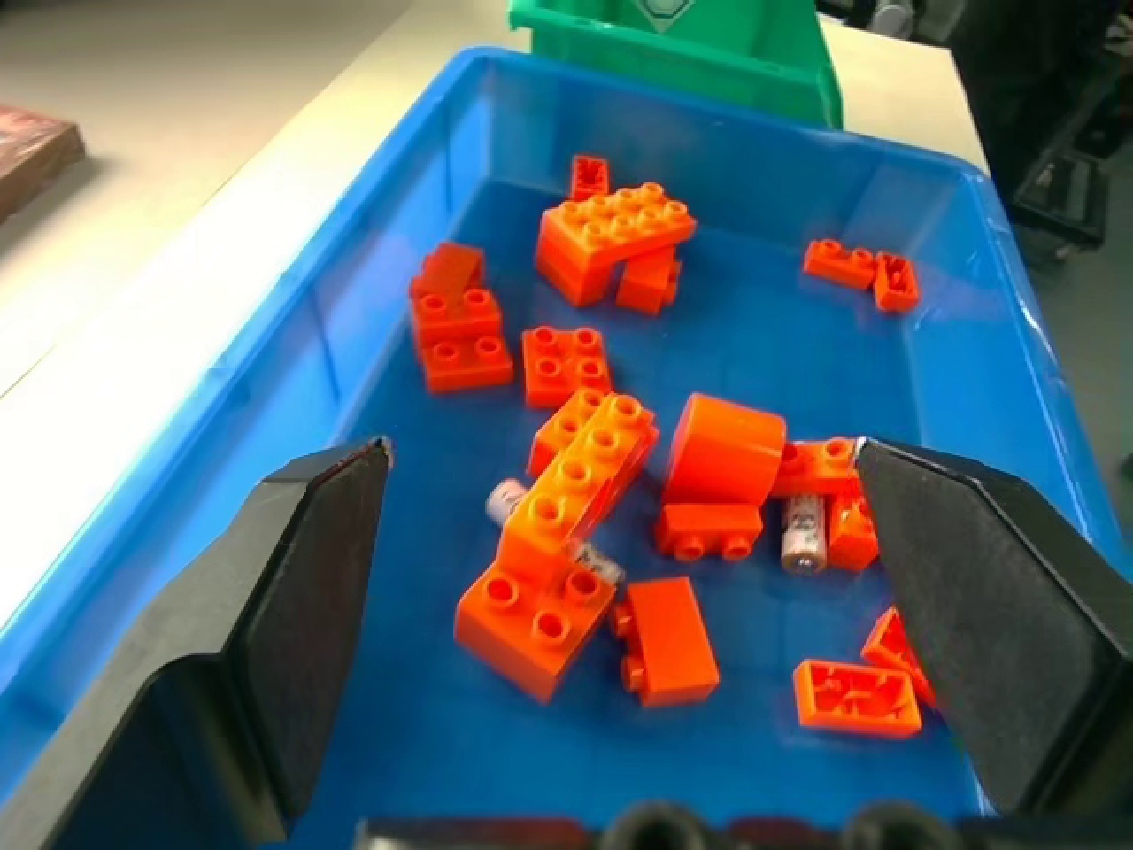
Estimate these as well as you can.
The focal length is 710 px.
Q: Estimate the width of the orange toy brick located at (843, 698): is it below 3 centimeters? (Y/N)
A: Y
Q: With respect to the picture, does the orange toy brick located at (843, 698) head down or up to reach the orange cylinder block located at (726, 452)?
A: Up
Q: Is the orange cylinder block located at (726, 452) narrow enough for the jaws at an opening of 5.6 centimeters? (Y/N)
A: Y
